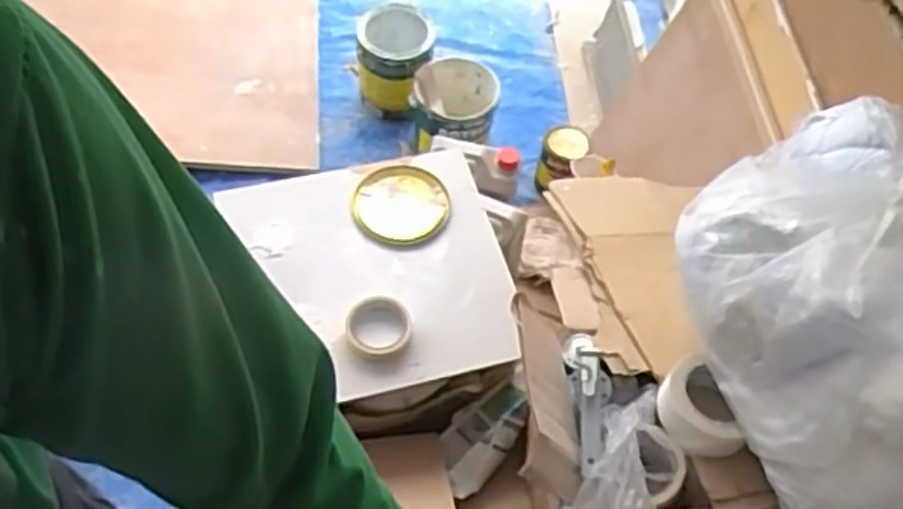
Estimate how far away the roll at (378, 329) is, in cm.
121.7
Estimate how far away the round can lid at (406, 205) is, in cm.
134.3
